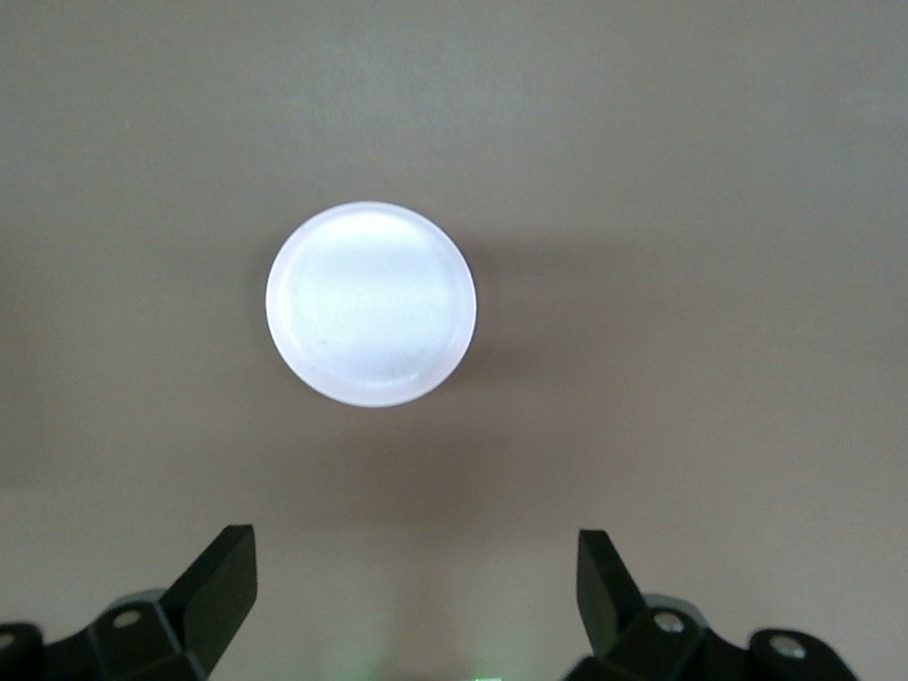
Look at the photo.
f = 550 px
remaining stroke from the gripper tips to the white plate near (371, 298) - 35cm
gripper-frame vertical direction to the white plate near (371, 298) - Up
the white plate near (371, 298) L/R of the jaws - Left
